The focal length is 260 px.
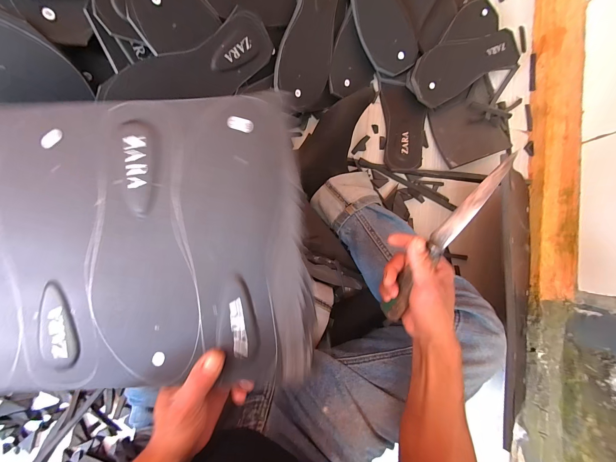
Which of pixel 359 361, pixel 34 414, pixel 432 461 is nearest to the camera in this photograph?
pixel 432 461

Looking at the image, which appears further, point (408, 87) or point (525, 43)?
point (525, 43)

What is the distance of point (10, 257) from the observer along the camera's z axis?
9.49 inches

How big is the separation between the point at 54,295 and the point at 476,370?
0.493m

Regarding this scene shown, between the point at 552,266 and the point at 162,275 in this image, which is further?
the point at 552,266

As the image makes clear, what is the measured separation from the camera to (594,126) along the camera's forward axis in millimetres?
529

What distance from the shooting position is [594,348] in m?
0.486

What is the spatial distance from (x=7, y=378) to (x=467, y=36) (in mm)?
852

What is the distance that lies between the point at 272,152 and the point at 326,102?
31.5cm

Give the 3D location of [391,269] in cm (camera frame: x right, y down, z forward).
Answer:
(9.7, 4.5, 30.1)

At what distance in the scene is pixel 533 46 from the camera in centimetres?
58.6

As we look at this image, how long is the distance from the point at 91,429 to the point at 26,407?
112mm

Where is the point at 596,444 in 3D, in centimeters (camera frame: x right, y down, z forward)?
(51.6, 38.3, 46.5)

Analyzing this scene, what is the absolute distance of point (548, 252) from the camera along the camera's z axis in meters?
0.540

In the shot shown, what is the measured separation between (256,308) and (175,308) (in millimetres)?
77

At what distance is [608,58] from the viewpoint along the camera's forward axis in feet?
1.707

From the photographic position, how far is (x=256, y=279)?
0.236m

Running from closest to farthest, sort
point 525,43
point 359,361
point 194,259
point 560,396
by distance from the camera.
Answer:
point 194,259 < point 359,361 < point 560,396 < point 525,43

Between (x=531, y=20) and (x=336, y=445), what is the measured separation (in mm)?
943

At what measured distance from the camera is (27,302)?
0.794ft

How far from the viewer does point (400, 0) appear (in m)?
0.486

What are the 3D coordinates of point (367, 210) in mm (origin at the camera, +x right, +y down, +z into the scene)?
(101, -35, 445)

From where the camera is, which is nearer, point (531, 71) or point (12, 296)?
point (12, 296)
